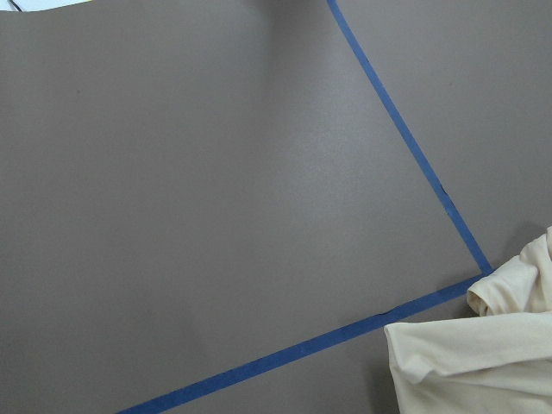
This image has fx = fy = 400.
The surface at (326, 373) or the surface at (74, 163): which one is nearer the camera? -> The surface at (326, 373).
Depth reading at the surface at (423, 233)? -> About 34.0cm.
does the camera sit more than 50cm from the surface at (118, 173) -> No.
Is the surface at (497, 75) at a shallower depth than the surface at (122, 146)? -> No.
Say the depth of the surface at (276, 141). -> About 36.7cm.
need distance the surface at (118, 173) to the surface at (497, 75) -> About 38.7cm.
